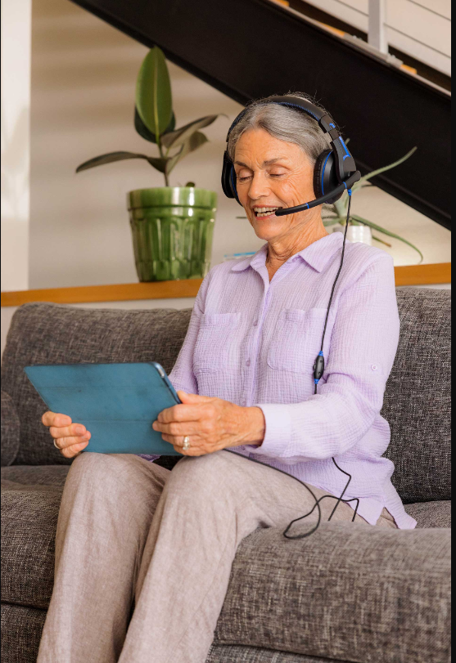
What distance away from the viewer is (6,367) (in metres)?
2.00

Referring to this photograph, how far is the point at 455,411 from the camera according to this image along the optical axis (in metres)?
1.29

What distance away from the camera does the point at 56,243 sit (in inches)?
131

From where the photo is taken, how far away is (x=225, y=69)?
2430 mm

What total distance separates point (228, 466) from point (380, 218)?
1890 mm

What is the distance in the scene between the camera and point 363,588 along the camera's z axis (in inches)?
35.0

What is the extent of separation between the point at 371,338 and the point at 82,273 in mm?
2312

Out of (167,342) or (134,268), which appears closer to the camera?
(167,342)

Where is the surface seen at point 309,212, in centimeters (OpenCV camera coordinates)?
(15, -22, 136)

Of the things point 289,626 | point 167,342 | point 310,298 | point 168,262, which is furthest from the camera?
point 168,262

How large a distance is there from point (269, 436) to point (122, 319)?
968 millimetres

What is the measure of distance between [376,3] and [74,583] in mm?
1804

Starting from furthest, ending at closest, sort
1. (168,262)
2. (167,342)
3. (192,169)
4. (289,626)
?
(192,169), (168,262), (167,342), (289,626)

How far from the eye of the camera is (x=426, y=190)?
212 centimetres

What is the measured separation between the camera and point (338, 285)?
1234 mm

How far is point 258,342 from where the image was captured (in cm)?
128

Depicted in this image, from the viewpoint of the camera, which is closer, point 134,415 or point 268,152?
point 134,415

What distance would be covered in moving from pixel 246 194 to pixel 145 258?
39.4 inches

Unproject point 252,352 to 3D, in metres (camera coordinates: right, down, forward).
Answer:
(0.04, 0.04, 1.27)

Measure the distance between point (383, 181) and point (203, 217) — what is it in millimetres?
576

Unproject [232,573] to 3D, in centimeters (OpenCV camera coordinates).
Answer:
(1, 33, 98)

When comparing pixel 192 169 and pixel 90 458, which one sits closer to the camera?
pixel 90 458

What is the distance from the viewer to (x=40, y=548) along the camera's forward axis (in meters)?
1.21
